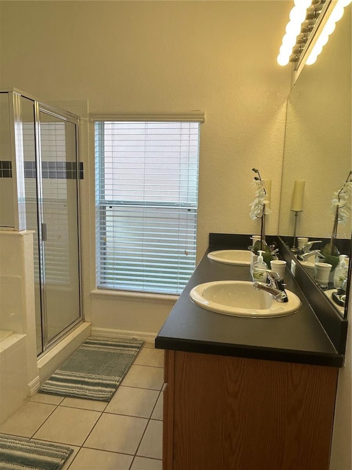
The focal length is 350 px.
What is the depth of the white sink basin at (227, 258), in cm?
249.4
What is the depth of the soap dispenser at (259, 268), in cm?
169.5
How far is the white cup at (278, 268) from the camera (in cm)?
175.5
